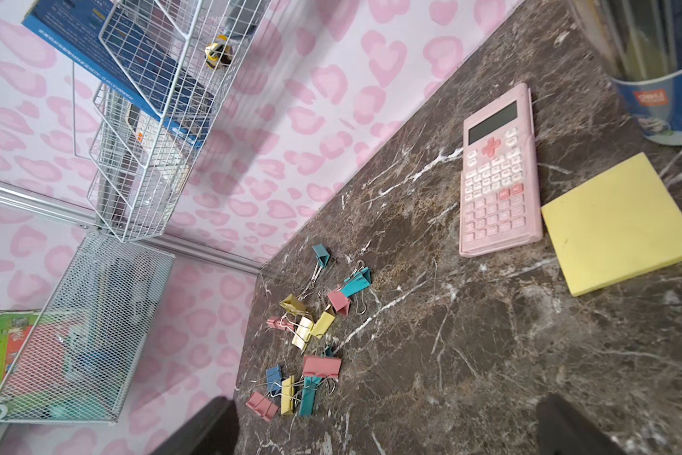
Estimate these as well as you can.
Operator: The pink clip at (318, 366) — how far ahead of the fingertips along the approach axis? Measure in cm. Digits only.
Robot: 24.8
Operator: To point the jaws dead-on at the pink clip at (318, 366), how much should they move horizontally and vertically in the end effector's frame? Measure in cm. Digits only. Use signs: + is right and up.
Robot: -9.0, -25.4
